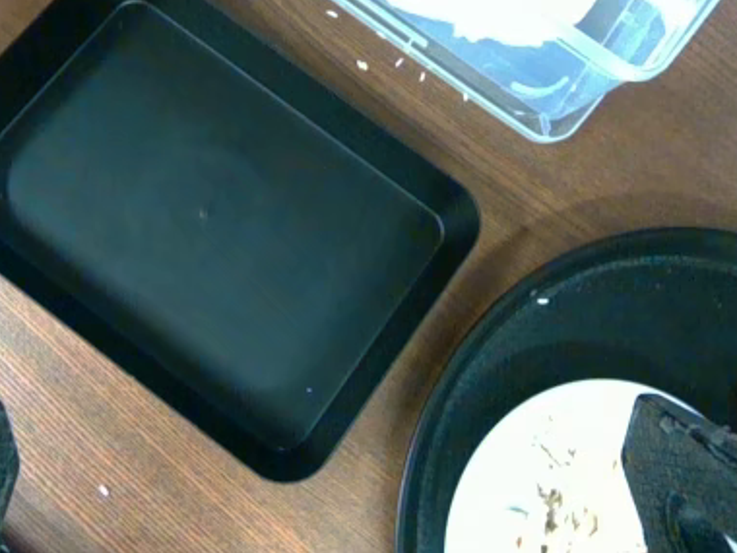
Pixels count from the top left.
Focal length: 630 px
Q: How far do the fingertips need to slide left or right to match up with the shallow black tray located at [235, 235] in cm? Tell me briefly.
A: Should be 5.3 centimetres left.
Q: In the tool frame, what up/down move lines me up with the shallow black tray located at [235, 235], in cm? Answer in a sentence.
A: You'd move 10.7 centimetres down.
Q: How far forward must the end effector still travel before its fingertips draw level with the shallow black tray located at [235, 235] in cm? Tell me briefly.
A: 25.8 centimetres more.
